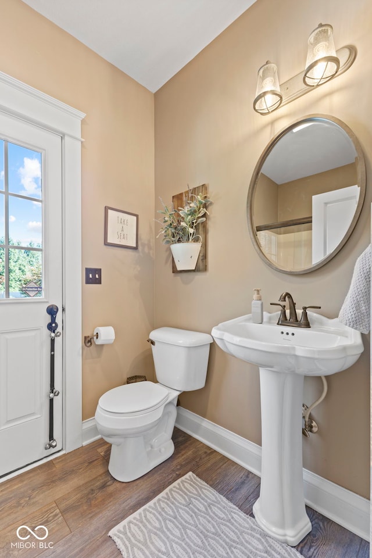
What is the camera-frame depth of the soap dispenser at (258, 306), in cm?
140.0
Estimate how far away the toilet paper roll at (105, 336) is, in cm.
176.8
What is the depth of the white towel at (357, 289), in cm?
94.2
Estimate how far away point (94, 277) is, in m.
1.85
